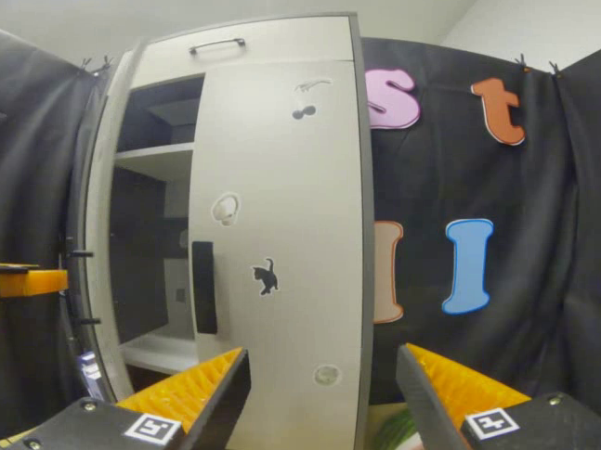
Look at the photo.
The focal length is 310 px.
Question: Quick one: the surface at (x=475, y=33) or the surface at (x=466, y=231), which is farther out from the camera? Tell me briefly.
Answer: Farther: the surface at (x=475, y=33)

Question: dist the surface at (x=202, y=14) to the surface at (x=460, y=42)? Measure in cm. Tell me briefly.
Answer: Roughly 181.8 centimeters in a straight line.

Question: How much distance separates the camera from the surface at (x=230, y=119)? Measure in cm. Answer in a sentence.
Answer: The depth is 44.0 centimeters.

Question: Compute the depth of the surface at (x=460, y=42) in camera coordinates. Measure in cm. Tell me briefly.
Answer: Depth: 153.7 centimeters.

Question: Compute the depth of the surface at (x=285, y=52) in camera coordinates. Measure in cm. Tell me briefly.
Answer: Close to 46.0 centimeters.

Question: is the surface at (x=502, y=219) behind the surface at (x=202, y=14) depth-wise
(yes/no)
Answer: No

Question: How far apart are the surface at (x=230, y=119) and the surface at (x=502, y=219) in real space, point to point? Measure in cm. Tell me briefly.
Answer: Somewhere around 78.6 centimeters.

